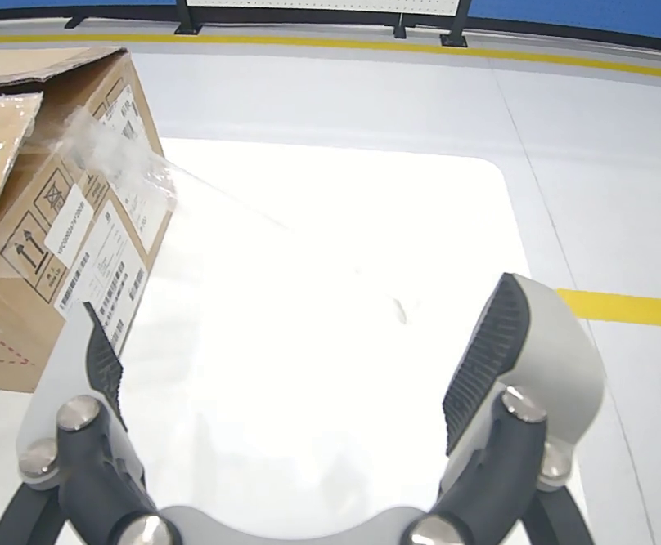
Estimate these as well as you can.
Prompt: Depth of the point at (x=277, y=73) minus depth of the point at (x=277, y=448) in m? Format: JSON
Response: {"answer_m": 1.604}

Prompt: Check whether the distance from the camera to the point at (x=509, y=381) exceeds 0.06 metres. Format: JSON
Response: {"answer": true}

Prompt: Find the depth of the point at (x=308, y=29). (Unit: m) Format: JSON
Response: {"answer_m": 2.210}

